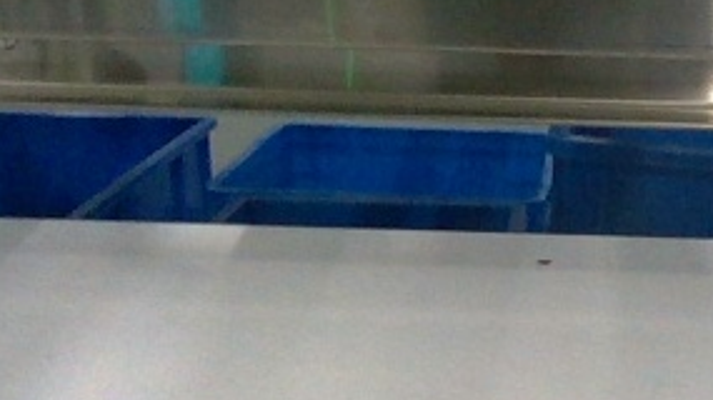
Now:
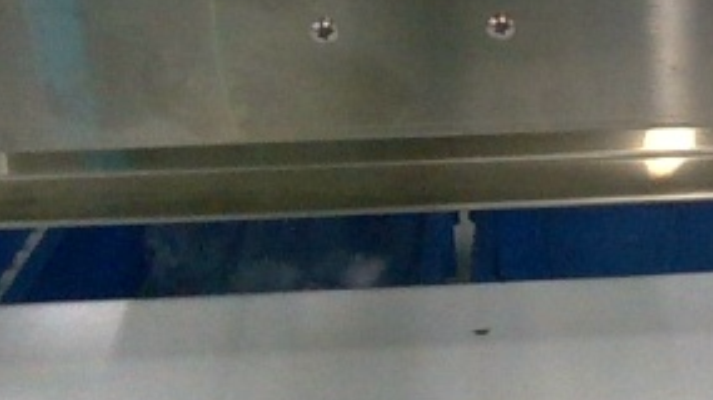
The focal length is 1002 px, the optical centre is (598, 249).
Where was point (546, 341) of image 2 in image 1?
[601, 270]
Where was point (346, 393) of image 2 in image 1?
[426, 291]
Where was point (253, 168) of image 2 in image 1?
[378, 74]
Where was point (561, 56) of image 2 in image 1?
out of view
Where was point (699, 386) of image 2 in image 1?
out of view
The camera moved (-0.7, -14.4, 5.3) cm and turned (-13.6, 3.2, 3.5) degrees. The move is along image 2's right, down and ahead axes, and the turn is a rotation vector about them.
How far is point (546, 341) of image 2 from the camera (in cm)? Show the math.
In image 1: (601, 270)
Lens distortion: small
Corrected for the turn = (601, 270) rotated by (13.6, -3.2, -3.5) degrees = (538, 30)
Disparity in y = 30 - 341 = -311 px
Pixels from centre = 30 - 249 = -219 px
Depth = (focal length * move down - pixels from centre * move ahead) / disparity = (1002 * (-14.4) - (-219) * 5.3) / (-311) = (-14428.8 - (-1160.7)) / (-311) = -13268.1 / (-311) = 42.7 cm
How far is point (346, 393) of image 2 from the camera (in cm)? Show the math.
In image 1: (426, 291)
Lens distortion: small
Corrected for the turn = (426, 291) rotated by (13.6, -3.2, -3.5) degrees = (360, 62)
Disparity in y = 62 - 393 = -331 px
Pixels from centre = 62 - 249 = -187 px
Depth = (focal length * move down - pixels from centre * move ahead) / disparity = (1002 * (-14.4) - (-187) * 5.3) / (-331) = (-14428.8 - (-991.1)) / (-331) = -13437.7 / (-331) = 40.6 cm
